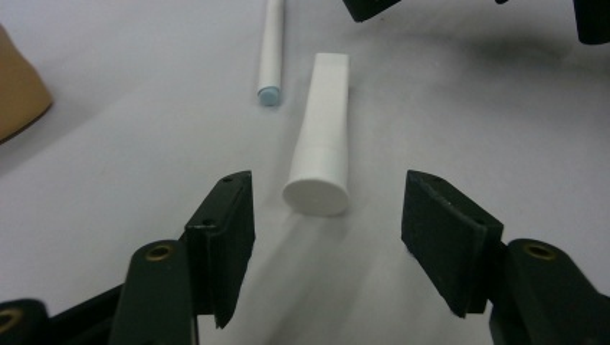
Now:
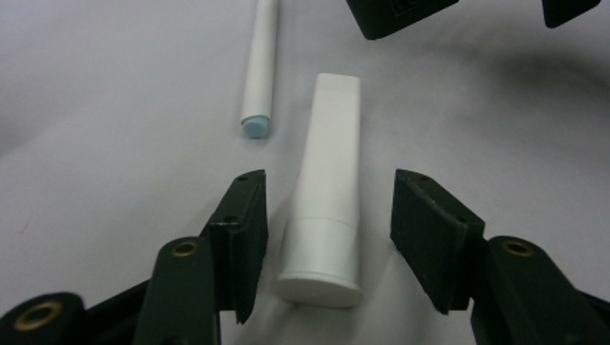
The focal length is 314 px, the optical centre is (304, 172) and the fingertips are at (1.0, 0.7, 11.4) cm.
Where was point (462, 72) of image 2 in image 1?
[437, 51]
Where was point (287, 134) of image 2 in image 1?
[294, 101]
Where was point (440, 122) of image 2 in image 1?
[419, 90]
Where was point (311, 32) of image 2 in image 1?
[312, 25]
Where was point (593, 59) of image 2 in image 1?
[550, 36]
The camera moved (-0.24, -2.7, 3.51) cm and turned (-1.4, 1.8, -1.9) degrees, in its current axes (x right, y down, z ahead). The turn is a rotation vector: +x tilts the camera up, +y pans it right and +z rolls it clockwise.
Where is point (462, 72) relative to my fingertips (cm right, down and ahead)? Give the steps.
Match in image 1: (437, 51)
Lens distortion: small
Corrected for the turn = (437, 51) rotated by (1.4, -1.8, 1.9) degrees = (431, 48)
Parallax in x = 431 - 462 = -31 px
Pixels from centre = 431 - 304 = 127 px
Depth = (focal length × move right - pixels from centre × move ahead) / parallax = (314 × (-0.24) - 127 × 3.51) / (-31) = (-75.36 - 445.77) / (-31) = -521.13 / (-31) = 16.8 cm
Right of the camera = (x - centre x) × depth / focal length = (462 - 304) × 16.8 / 314 = 8.5 cm
Down from the camera = (y - centre y) × depth / focal length = (72 - 172) × 16.8 / 314 = -5.4 cm
From the fingertips = (right, down, depth) - fingertips = (8.5, -5.4, 16.8) - (1.0, 0.7, 11.4) = (7.5, -6.1, 5.4) cm
Would closing now pinch that exact spot? no
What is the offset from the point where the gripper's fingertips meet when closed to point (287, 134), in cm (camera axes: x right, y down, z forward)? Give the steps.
Match in image 1: (294, 101)
Lens distortion: small
Corrected for the turn = (294, 101) rotated by (1.4, -1.8, 1.9) degrees = (287, 92)
Parallax in y = 92 - 134 = -42 px
Pixels from centre = 92 - 172 = -80 px
Depth = (focal length × move down - pixels from centre × move ahead) / parallax = (314 × (-2.7) - (-80) × 3.51) / (-42) = (-847.8 - (-280.8)) / (-42) = -567 / (-42) = 13.5 cm
Right of the camera = (x - centre x) × depth / focal length = (287 - 304) × 13.5 / 314 = -0.7 cm
Down from the camera = (y - centre y) × depth / focal length = (134 - 172) × 13.5 / 314 = -1.6 cm
From the fingertips = (right, down, depth) - fingertips = (-0.7, -1.6, 13.5) - (1.0, 0.7, 11.4) = (-1.7, -2.3, 2.1) cm
Would closing now pinch that exact spot? no
